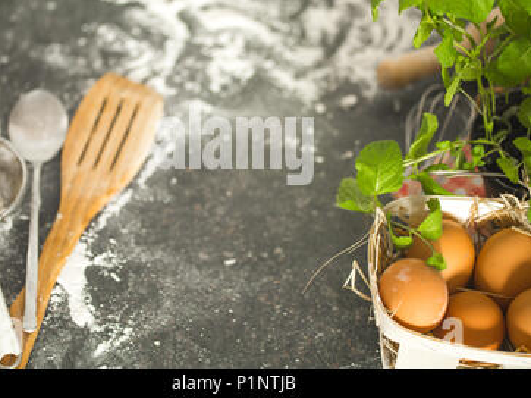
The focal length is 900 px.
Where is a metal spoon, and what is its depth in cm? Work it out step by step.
Position in the image: (37, 147)
Edges: (28, 332), (40, 91)
Span in pixels = sqrt((40 - 28)^2 + (332 - 91)^2) = 241 px
True span: about 20.7 cm
Distance = focal length * true span / span in pixels = 900 * 20.7 / 241 = 77.3 cm
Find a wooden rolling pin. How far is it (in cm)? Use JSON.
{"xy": [427, 58], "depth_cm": 82.0}
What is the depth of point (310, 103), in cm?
82.3
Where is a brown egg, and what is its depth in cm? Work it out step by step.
Position in the image: (508, 265)
Edges: (489, 292), (528, 237)
Span in pixels = sqrt((528 - 489)^2 + (292 - 237)^2) = 67 px
True span: about 4.9 cm
Distance = focal length * true span / span in pixels = 900 * 4.9 / 67 = 65.8 cm
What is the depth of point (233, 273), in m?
0.750
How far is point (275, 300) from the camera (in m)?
0.739
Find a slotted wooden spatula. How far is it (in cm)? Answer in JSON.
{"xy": [90, 176], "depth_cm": 77.2}
